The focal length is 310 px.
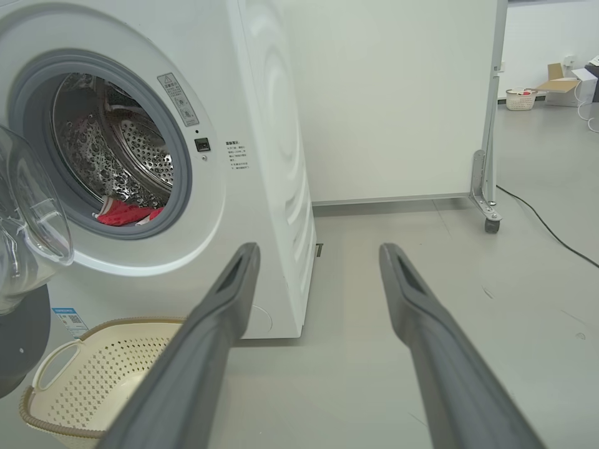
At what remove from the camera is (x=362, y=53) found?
36.01 inches

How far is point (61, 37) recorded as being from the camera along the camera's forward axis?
0.448 meters

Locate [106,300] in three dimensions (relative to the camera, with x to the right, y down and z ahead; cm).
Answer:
(-41.2, 16.2, 65.5)

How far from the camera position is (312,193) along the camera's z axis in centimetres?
113.1

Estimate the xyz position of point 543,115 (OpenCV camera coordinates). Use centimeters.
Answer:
(175.3, -79.0, 218.8)

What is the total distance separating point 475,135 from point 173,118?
91.3cm

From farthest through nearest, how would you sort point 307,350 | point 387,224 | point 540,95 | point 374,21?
point 540,95 > point 387,224 > point 374,21 > point 307,350

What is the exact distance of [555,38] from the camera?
92.09 inches

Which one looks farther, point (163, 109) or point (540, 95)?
point (540, 95)

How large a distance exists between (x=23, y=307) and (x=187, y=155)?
308 millimetres

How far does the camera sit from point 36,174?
1.453ft

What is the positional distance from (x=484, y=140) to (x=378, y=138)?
340 mm

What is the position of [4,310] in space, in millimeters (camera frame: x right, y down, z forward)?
(-357, 103, 364)

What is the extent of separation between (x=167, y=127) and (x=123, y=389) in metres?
0.529

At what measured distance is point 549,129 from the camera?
73.72 inches

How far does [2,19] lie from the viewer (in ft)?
1.429

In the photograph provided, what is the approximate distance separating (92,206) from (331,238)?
70.3 centimetres

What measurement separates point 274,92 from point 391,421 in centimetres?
62.6

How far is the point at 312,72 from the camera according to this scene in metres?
0.952

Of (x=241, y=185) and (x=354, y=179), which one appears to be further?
(x=354, y=179)

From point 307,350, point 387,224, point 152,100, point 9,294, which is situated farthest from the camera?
point 387,224

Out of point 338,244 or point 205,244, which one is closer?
point 205,244

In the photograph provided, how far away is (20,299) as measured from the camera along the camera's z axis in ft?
1.275
